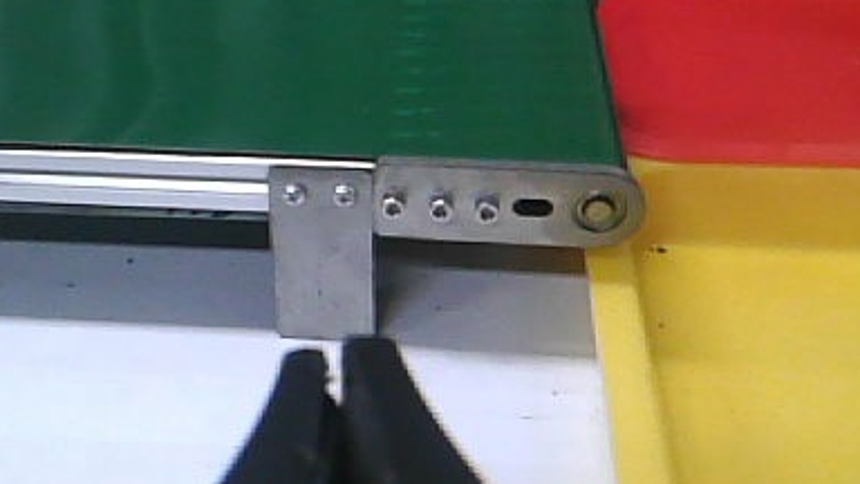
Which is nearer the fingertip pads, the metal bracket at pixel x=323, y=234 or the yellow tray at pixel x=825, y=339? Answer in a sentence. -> The closer one is the metal bracket.
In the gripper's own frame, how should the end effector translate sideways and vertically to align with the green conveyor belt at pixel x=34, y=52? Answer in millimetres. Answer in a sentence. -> Move the gripper 114 millimetres left and 46 millimetres down.
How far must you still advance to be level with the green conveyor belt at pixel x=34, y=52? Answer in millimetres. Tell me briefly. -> Looks like 293 millimetres.
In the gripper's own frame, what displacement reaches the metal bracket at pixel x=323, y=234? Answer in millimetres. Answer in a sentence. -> The TCP reaches the metal bracket at pixel x=323, y=234 after a tool-frame translation of 6 millimetres left, 83 millimetres down and 218 millimetres forward.
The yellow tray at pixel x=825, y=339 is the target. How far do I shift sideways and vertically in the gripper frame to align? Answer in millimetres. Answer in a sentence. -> To center the yellow tray at pixel x=825, y=339 on the tool axis, the gripper moves 157 millimetres right and 120 millimetres down.
